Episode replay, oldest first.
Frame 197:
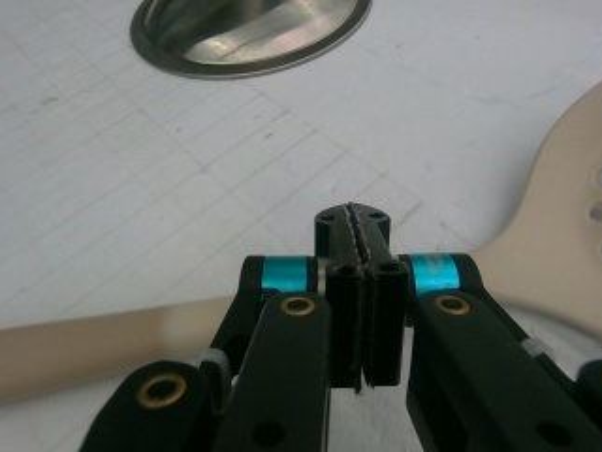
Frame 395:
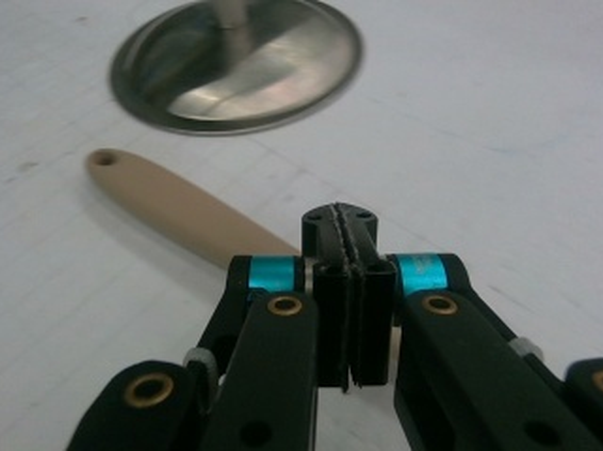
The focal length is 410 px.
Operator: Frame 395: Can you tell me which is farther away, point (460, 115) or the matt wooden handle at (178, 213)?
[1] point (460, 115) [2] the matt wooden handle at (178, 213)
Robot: [1] point (460, 115)
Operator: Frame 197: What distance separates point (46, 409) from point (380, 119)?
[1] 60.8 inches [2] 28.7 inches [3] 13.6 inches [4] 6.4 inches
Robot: [4] 6.4 inches
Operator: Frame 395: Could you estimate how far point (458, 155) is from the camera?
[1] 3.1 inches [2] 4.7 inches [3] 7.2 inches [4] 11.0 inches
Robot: [3] 7.2 inches
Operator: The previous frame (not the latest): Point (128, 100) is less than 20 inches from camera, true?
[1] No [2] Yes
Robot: [2] Yes
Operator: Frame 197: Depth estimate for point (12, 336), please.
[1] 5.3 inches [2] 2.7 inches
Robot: [1] 5.3 inches
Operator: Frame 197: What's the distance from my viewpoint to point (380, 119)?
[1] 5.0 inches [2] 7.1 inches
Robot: [2] 7.1 inches
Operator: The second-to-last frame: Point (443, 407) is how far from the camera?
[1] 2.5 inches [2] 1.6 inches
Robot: [1] 2.5 inches
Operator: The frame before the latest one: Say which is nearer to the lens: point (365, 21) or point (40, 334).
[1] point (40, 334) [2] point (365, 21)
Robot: [1] point (40, 334)
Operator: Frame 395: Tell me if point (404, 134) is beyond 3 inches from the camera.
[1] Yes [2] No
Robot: [1] Yes
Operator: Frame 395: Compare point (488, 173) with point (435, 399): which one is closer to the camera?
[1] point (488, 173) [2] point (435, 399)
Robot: [2] point (435, 399)
